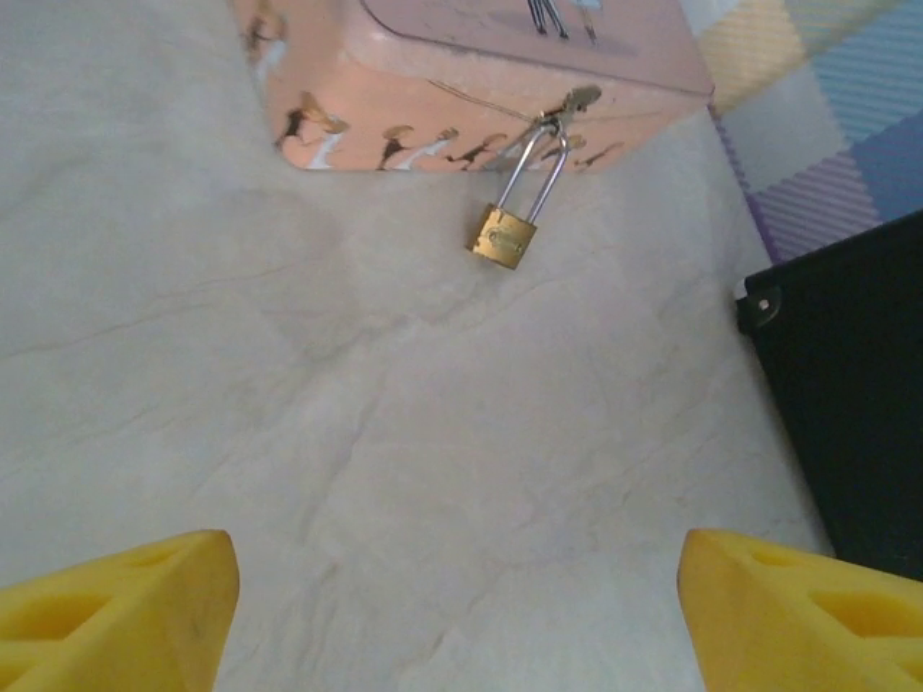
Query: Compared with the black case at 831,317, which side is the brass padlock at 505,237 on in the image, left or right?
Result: left
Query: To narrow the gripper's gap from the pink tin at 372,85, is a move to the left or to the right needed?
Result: left
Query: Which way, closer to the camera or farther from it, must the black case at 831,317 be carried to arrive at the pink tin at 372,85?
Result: closer
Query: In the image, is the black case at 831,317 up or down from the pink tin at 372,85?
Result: down
